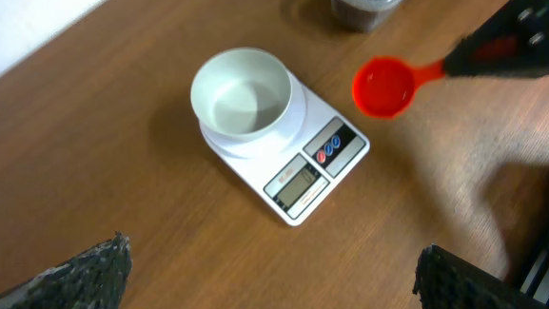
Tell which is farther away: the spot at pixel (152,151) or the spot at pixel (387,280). Of the pair the spot at pixel (152,151) and the spot at pixel (387,280), the one farther out is the spot at pixel (152,151).
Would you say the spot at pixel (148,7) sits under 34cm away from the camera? No.
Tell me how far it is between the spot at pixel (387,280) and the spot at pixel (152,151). The spot at pixel (152,151) lies at a distance from the spot at pixel (387,280) of about 34.5cm.
